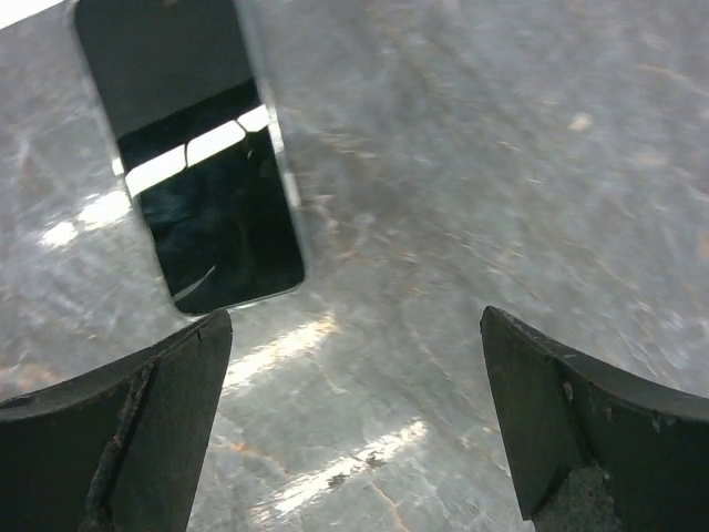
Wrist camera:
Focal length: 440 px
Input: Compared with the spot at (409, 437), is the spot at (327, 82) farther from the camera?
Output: No.
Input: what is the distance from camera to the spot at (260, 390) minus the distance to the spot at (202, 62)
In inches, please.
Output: 1.8 in.
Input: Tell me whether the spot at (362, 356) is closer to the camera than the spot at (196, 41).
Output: No.
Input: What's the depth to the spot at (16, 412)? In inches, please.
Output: 2.8 in.
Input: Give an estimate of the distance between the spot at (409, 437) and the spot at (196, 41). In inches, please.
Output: 9.6 in.
